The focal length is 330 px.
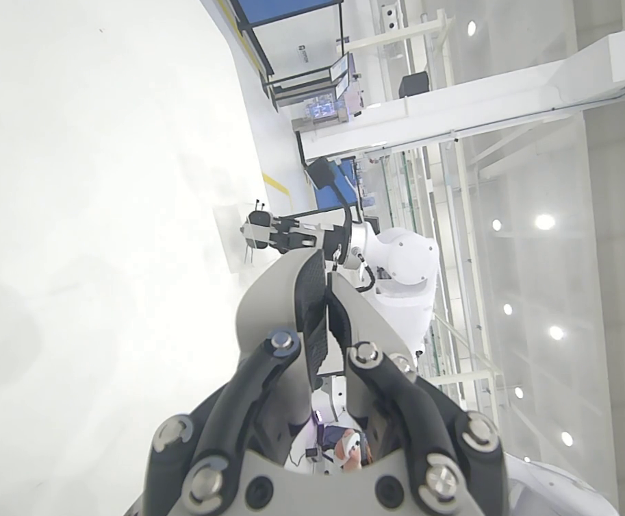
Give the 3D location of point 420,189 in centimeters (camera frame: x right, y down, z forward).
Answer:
(175.6, -109.6, 497.1)

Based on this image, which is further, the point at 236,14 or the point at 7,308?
the point at 236,14

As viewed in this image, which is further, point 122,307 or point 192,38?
point 192,38

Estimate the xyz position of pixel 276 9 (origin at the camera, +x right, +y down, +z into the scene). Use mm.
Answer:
(-270, -1866, 2420)

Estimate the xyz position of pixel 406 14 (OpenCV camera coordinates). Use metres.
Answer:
(1.356, -3.468, 4.502)

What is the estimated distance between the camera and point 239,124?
0.616 m

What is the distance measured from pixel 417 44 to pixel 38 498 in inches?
226.87

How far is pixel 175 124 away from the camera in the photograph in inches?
14.75

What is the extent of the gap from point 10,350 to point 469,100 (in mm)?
3961

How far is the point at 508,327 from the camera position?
4161 millimetres

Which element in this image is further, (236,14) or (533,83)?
(533,83)

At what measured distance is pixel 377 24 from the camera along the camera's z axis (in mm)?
4499

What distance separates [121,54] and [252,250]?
0.306m

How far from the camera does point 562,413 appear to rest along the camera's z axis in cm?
345.4

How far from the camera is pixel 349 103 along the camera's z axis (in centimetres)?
413.0

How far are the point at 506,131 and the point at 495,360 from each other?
3.225 meters

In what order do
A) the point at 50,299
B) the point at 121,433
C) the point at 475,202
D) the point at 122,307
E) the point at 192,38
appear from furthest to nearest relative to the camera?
the point at 475,202 > the point at 192,38 > the point at 122,307 > the point at 121,433 > the point at 50,299

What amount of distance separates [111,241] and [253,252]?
30.3 cm

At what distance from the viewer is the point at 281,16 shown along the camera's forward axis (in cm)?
250.7

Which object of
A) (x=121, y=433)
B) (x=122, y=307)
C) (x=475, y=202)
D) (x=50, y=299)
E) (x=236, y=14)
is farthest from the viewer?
(x=475, y=202)

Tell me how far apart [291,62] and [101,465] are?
12.303 feet

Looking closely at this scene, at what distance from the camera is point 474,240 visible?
177.97 inches

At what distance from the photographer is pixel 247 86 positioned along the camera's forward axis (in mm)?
2620
